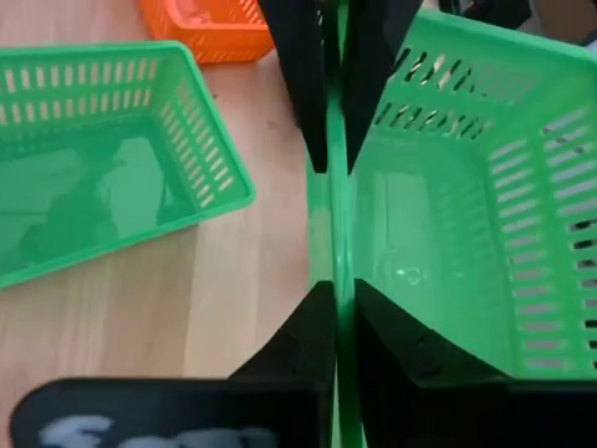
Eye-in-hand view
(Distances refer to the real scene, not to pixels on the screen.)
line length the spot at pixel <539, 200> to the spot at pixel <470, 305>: 5.7 cm
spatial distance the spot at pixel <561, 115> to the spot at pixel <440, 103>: 5.1 cm
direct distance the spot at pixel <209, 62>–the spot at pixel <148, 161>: 9.9 cm
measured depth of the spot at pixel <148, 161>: 27.0 cm
